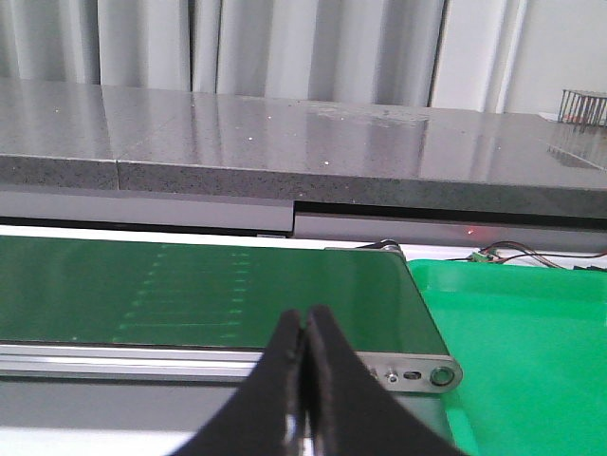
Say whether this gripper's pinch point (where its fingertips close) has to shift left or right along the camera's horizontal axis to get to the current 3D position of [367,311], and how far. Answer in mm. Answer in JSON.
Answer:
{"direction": "right", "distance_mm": 49}

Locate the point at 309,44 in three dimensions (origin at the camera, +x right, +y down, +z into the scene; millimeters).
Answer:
(22, -420, 1142)

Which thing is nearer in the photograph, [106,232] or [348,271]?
[348,271]

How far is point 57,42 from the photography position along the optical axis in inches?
45.40

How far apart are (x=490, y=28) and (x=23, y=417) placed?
1.20m

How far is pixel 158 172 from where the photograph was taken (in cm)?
58.8

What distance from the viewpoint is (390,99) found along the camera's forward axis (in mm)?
1232

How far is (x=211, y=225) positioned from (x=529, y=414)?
424mm

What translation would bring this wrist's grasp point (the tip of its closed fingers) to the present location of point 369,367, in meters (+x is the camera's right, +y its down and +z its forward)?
(0.043, 0.068, 0.196)

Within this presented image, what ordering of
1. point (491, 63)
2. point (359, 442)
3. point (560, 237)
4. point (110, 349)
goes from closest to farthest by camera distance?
1. point (359, 442)
2. point (110, 349)
3. point (560, 237)
4. point (491, 63)

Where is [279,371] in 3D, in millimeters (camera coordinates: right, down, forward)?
(-4, 28, 83)

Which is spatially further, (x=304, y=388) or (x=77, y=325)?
(x=77, y=325)

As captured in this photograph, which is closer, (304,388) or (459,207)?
(304,388)

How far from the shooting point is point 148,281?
0.38 m

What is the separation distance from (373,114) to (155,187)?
598mm

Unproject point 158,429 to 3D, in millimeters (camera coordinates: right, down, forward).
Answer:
(-99, 149, 330)

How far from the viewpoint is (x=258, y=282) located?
0.39 meters

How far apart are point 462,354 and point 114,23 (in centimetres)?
109.8

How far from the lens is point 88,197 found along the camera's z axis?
606mm

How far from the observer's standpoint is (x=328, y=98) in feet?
4.07

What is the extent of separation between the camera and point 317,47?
1156mm

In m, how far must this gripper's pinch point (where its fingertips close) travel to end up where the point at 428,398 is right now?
0.25

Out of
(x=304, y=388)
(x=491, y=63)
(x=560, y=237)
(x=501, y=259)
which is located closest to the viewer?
(x=304, y=388)

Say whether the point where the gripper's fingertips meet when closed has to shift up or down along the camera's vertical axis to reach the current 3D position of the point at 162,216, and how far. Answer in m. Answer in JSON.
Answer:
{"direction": "up", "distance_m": 0.033}

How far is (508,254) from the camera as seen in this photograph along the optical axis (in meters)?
0.62

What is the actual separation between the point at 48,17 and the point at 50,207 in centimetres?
75.0

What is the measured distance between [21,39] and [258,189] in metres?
0.90
